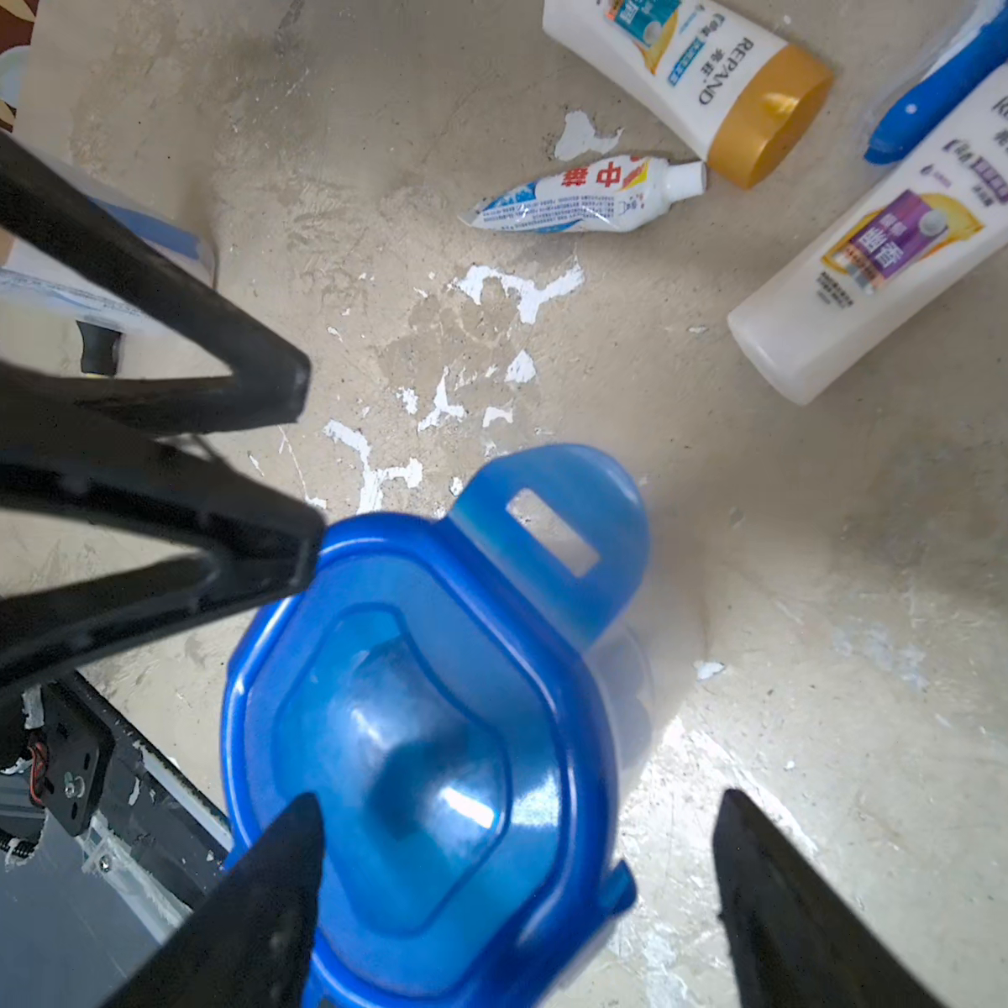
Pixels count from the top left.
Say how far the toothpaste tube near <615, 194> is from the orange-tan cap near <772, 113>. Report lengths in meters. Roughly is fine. Roughly 0.06 m.
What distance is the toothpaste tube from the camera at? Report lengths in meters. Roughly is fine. Roughly 0.23 m.
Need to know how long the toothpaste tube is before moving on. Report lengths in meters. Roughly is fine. Roughly 0.08 m.
